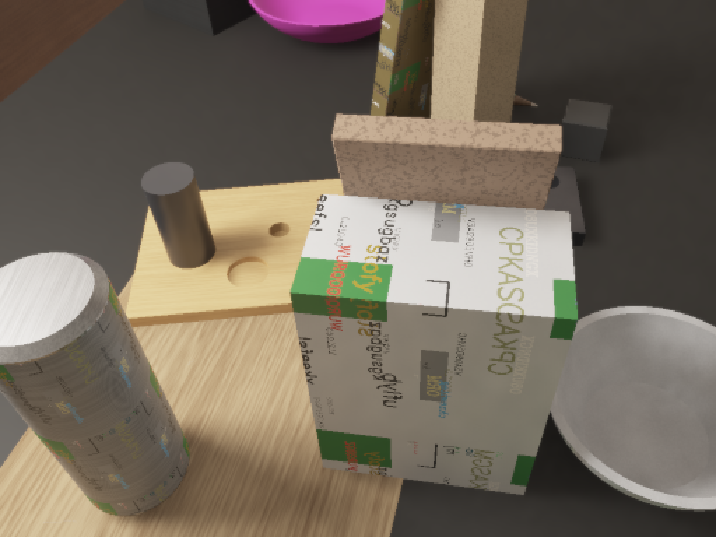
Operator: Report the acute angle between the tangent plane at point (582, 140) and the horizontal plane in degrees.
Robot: 90
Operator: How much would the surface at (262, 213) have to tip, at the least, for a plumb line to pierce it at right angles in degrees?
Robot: 0
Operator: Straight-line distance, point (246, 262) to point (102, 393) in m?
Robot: 0.185
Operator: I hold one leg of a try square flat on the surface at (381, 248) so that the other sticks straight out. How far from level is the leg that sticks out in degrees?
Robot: 90
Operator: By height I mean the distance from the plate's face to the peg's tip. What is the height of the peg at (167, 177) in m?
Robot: 0.062
